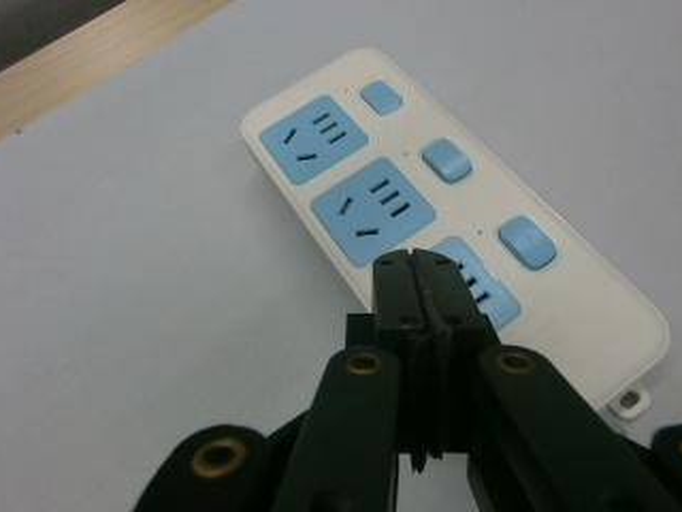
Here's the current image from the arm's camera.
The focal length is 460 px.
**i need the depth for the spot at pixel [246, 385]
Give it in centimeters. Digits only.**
17.8

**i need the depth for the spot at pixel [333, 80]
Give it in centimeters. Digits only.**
19.8

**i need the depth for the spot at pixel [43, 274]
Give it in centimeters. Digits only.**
22.0

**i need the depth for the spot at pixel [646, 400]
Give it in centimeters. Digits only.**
14.2

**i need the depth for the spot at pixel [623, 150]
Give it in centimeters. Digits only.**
19.1

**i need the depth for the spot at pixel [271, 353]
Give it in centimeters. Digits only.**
18.1

